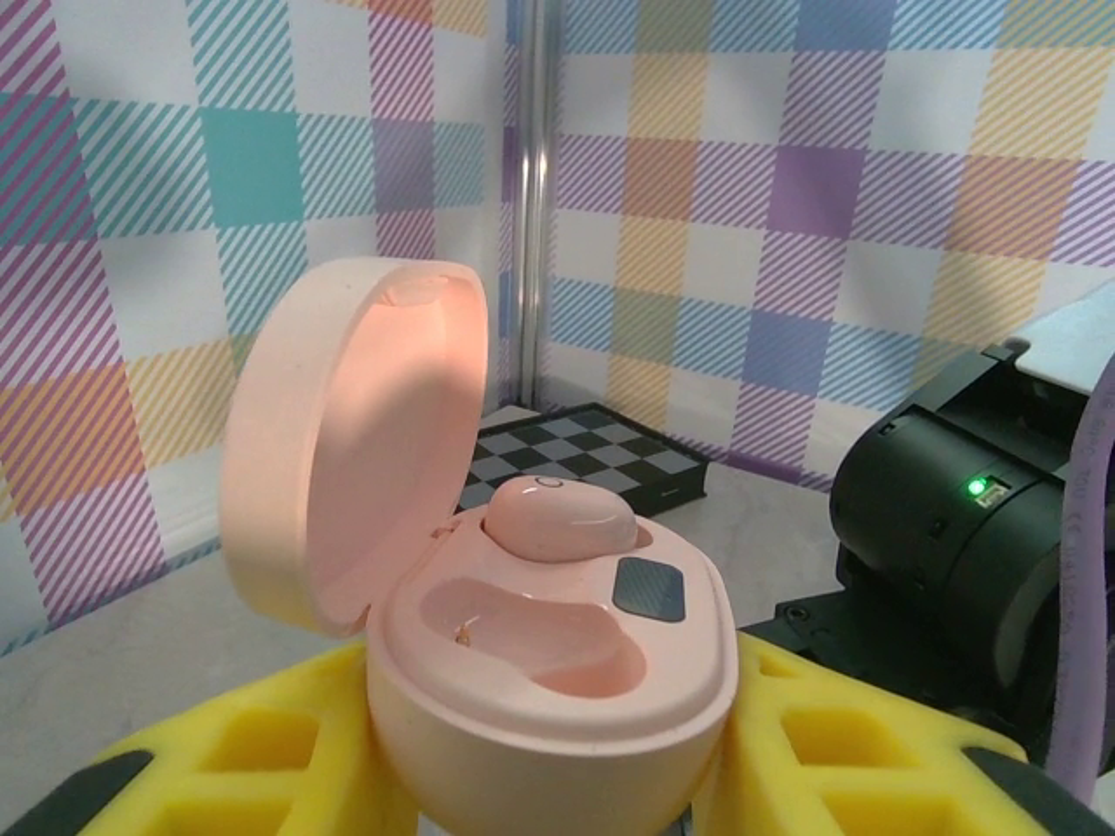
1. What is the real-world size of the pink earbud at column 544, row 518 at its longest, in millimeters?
about 20 mm
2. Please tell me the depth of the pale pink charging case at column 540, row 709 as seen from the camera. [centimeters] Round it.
about 6 cm
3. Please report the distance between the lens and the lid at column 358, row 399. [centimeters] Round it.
about 8 cm
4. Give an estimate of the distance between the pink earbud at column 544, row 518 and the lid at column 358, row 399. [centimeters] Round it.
about 3 cm
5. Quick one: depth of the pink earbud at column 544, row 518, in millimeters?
about 87 mm
